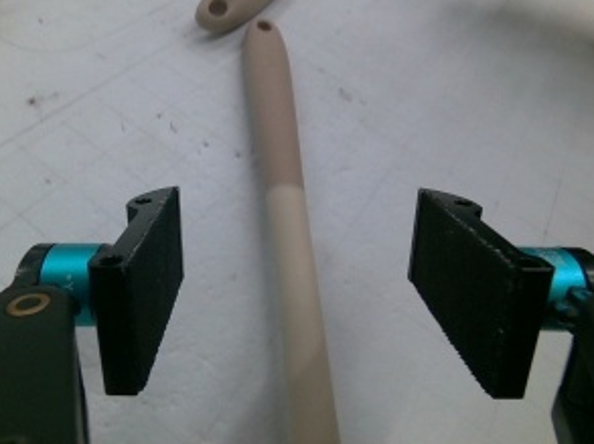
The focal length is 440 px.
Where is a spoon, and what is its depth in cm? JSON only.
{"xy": [286, 209], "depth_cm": 16.2}
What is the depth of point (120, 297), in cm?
7.0
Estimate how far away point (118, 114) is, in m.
0.189
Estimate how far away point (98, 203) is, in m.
0.161
